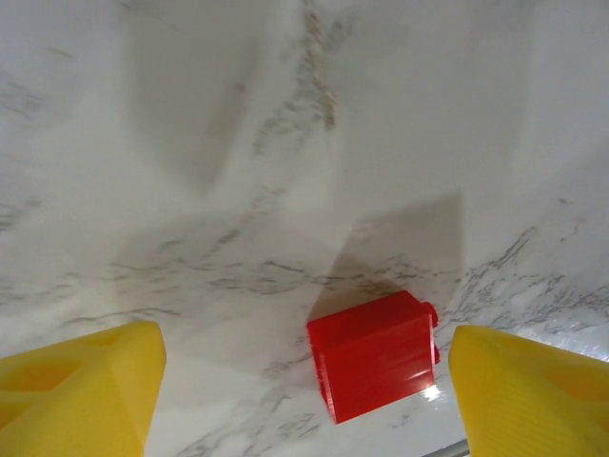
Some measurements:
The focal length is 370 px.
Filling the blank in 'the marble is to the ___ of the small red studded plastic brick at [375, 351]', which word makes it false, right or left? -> Right
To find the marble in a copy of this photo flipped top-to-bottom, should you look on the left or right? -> Left
